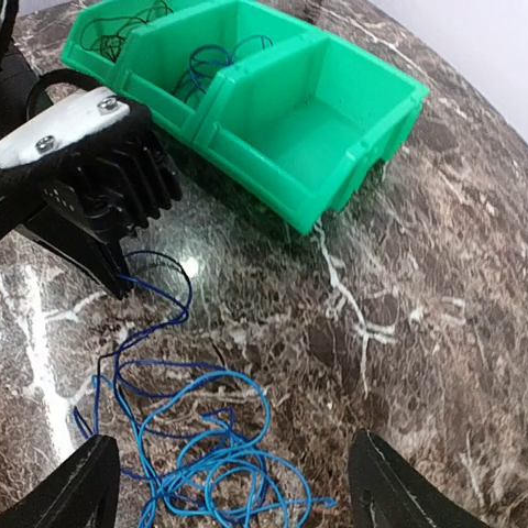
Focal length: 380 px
To line the gripper up with the three-compartment green bin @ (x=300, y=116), it needs to move 6.7 cm right.
The gripper's remaining advance to be level with the three-compartment green bin is 32.7 cm.
To face the three-compartment green bin head-on, the arm should shift in its camera frame up.
